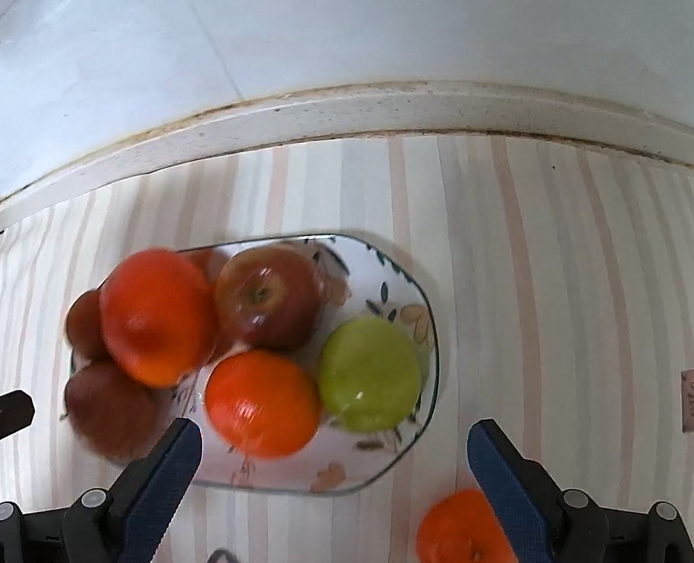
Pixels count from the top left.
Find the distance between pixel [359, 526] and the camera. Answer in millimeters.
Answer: 189 millimeters
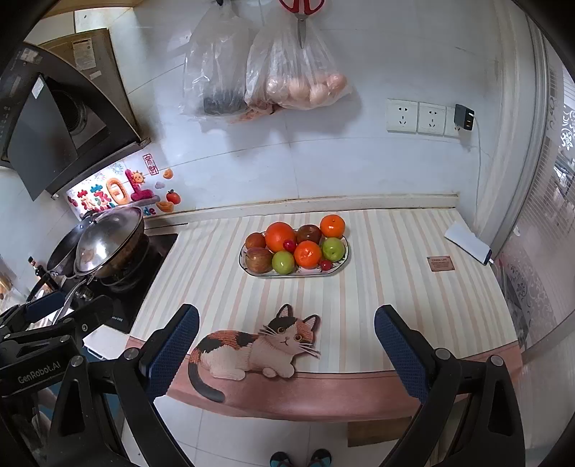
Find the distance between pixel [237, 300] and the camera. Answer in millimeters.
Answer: 505 millimeters
